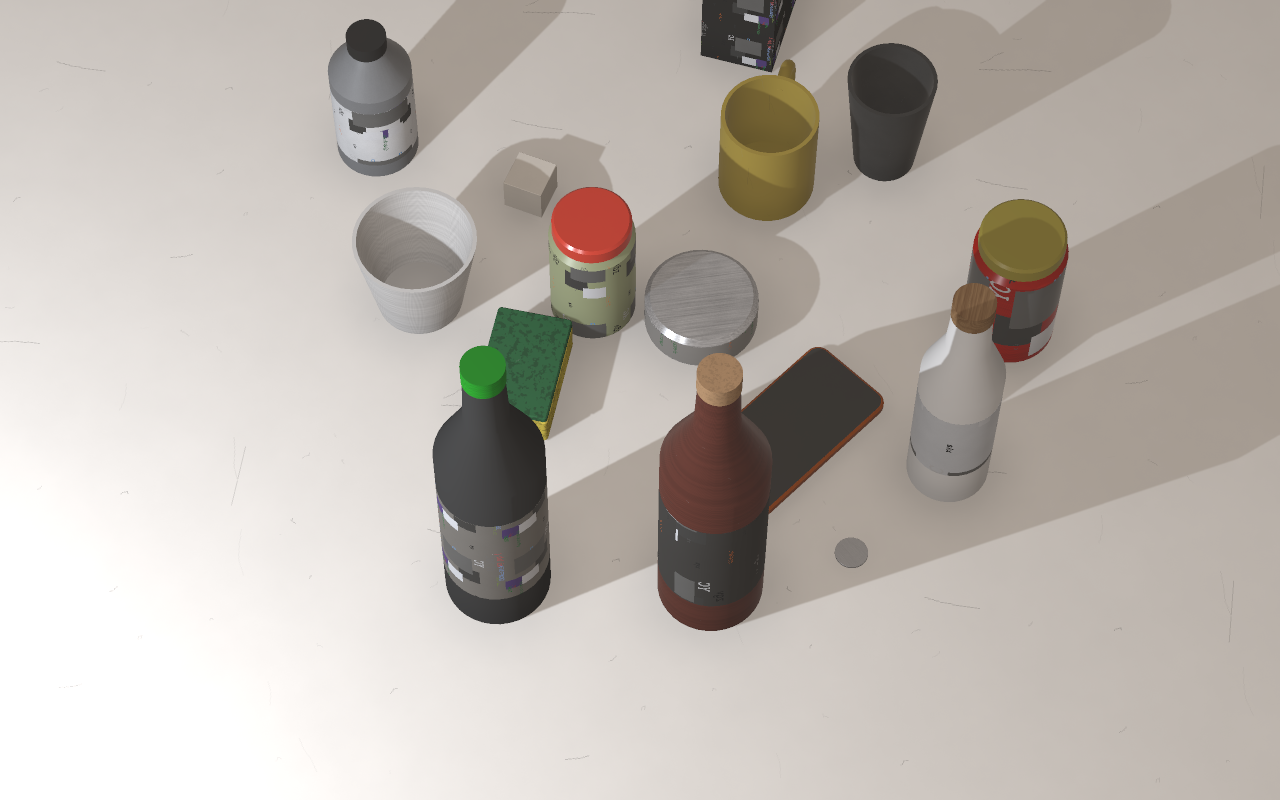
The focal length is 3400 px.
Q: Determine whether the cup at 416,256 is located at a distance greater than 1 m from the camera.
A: Yes
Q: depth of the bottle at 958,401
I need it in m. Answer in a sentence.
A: The estimated depth of the bottle at 958,401 from the camera is 2.35 m.
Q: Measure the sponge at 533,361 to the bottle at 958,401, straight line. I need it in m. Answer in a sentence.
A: A straight line from the sponge at 533,361 to the bottle at 958,401 would be 0.33 m long.
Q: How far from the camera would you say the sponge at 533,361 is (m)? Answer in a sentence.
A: The sponge at 533,361 has a depth from the camera of 2.50 m.
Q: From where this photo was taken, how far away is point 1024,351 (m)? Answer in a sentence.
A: The distance from the camera to point 1024,351 is 2.52 m.
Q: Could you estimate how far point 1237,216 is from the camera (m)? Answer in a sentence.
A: The depth of point 1237,216 is 2.60 m.
